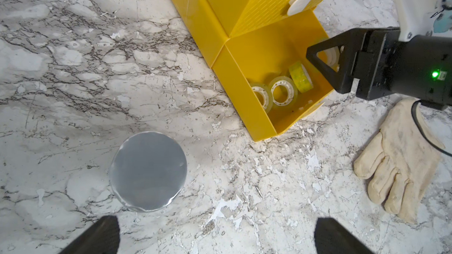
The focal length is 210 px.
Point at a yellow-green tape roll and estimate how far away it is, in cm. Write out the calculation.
Location: (298, 71)
Endpoints: (293, 63), (307, 90)
Apparent span = sqrt((307 - 293)^2 + (90 - 63)^2) = 30 px
Real span ≈ 4.3 cm
Distance from the camera = focal length * real span / apparent span = 210 * 4.3 / 30 = 30.1 cm
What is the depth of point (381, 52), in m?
0.197
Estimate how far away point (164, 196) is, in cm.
17.2
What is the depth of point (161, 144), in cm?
18.3
